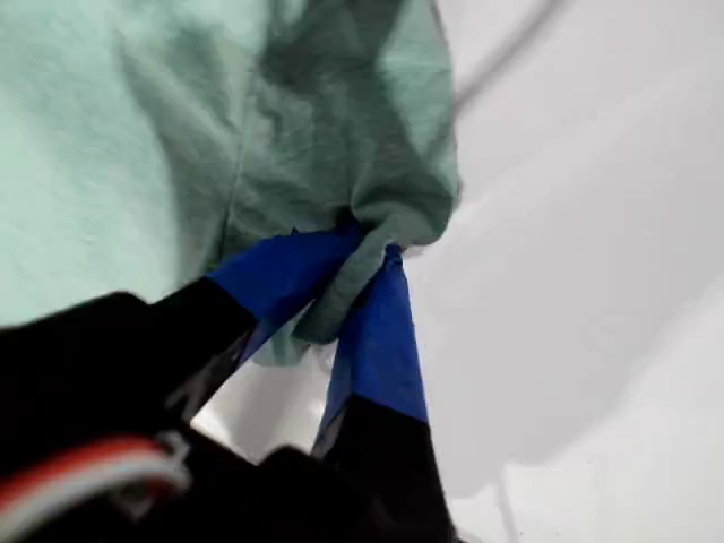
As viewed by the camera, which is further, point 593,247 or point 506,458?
point 506,458

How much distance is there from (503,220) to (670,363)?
0.268 ft

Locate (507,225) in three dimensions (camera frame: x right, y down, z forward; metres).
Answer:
(0.045, -0.014, 0.169)

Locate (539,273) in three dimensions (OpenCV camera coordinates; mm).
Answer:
(57, 0, 177)

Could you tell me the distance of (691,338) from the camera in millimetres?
183

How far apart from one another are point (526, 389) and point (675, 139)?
0.107m

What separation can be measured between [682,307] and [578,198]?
0.053 metres

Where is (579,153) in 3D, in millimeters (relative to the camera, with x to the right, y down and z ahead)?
(59, -32, 150)

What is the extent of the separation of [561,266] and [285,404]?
5.51 inches

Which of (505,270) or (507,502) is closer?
(505,270)

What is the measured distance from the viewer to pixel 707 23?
125 mm

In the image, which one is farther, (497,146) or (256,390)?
(256,390)

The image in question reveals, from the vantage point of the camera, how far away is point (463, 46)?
138 mm

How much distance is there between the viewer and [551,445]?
0.231 m

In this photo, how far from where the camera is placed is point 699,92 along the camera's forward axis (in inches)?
5.27

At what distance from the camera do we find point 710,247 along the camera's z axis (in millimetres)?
160

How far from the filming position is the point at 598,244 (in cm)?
16.7

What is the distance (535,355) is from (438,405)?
4.9 cm

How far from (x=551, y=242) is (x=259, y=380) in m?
0.141

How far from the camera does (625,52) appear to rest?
13.2 centimetres

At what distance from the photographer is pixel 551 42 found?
13.4cm
